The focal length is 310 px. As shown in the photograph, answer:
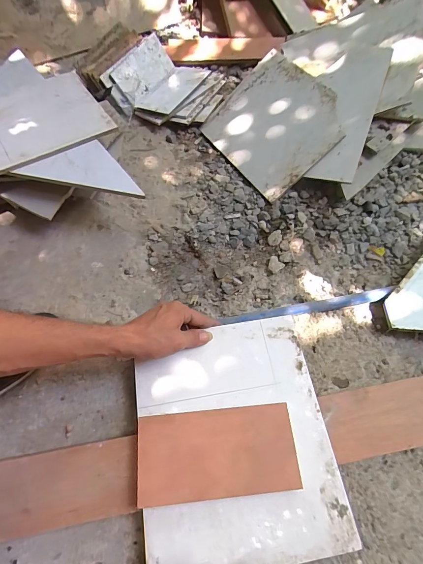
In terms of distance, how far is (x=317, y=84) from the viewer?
684mm

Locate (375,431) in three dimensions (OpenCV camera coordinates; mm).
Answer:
(228, 207, 435)

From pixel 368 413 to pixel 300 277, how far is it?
0.851 ft

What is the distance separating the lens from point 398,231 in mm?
667

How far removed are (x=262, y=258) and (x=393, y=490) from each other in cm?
41.9

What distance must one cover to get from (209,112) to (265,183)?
27.3 cm

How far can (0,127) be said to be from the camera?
0.599 meters

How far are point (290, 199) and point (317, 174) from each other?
0.072 meters

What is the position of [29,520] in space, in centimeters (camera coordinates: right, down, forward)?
(-22.2, 29.1, 38.2)

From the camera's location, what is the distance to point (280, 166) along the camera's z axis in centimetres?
68.6

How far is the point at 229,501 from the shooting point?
39.1 centimetres

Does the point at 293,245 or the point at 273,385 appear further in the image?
the point at 293,245

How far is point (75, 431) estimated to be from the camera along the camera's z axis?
0.455 metres

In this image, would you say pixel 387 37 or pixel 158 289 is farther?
pixel 387 37

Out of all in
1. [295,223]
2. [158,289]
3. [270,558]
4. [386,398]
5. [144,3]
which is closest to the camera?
[270,558]

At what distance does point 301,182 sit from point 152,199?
13.09 inches

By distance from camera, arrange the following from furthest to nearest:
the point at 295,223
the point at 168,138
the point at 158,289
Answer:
the point at 168,138 → the point at 295,223 → the point at 158,289

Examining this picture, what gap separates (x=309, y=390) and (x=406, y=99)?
24.46 inches

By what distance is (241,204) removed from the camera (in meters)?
0.694

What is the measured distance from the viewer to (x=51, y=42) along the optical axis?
87.3cm

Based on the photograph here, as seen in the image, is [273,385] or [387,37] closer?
[273,385]

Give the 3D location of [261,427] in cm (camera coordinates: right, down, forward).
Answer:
(6.6, 19.1, 41.2)

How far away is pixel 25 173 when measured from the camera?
1.795 ft
